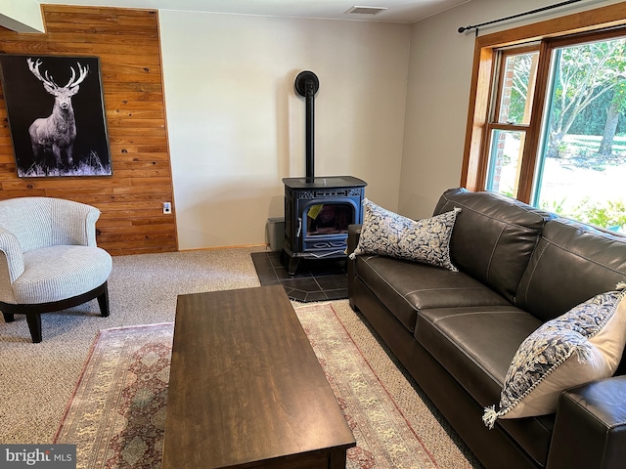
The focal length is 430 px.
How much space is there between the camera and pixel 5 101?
12.3 feet

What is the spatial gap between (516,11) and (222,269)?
3093 millimetres

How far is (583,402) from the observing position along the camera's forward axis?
1.25 metres

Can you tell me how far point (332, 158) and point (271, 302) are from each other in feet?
8.69

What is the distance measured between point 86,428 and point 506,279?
2196mm

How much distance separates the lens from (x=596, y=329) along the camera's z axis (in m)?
1.47

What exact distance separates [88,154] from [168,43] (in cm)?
126

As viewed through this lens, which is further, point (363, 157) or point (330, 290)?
point (363, 157)

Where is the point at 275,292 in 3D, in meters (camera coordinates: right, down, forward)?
(-0.21, 0.32, 2.41)

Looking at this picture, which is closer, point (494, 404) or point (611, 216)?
point (494, 404)

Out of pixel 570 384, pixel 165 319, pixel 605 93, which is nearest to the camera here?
pixel 570 384

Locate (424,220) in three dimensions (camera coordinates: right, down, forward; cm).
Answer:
(74, -9, 286)

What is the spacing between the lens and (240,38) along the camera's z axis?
4.09 metres

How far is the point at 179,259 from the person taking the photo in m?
4.27

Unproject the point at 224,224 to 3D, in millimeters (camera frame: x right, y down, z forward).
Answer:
(-924, -107, 4531)

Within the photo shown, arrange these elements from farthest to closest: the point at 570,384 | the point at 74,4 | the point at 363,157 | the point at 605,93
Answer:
1. the point at 363,157
2. the point at 74,4
3. the point at 605,93
4. the point at 570,384

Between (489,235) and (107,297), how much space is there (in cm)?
257

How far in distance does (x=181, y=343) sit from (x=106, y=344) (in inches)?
44.5

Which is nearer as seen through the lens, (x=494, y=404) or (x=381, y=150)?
(x=494, y=404)

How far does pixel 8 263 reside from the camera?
2.56 metres

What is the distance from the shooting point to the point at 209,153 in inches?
169

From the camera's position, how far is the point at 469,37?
3520mm

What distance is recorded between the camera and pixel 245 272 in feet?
13.0
